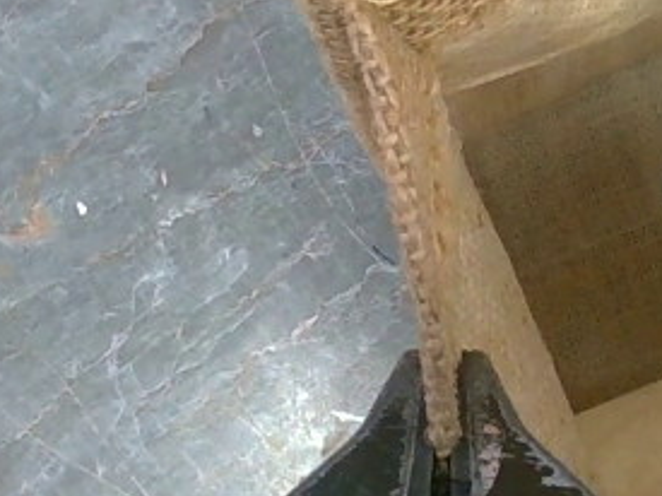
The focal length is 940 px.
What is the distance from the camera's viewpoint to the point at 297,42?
1.181ft

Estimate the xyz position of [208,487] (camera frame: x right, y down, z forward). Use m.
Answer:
(-0.045, 0.089, 0.360)

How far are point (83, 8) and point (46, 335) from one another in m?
0.125

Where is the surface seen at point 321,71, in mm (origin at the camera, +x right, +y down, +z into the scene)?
(-3, -67, 359)

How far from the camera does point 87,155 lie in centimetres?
36.9

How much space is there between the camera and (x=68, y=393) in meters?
0.368

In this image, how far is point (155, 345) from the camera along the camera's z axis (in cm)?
36.4

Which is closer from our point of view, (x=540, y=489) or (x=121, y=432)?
(x=540, y=489)

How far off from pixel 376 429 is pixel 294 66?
26.6 cm

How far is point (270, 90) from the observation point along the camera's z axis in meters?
0.361

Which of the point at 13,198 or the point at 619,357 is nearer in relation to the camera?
the point at 619,357

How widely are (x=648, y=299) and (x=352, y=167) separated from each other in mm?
121

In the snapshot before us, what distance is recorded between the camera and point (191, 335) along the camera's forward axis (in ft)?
1.189

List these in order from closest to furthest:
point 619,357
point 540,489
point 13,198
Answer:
point 540,489
point 619,357
point 13,198

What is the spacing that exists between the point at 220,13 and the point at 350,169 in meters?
0.077

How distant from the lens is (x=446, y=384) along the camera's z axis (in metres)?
0.125

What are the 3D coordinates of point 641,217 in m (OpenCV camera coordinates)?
(0.115, -0.011, 0.337)

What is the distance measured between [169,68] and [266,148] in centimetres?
4.8

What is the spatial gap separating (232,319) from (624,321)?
0.481ft

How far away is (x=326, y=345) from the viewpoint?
1.168 feet

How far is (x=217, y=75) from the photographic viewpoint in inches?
14.31

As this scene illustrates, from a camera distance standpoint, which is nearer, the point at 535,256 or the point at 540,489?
the point at 540,489

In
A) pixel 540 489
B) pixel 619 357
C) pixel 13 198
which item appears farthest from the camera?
pixel 13 198
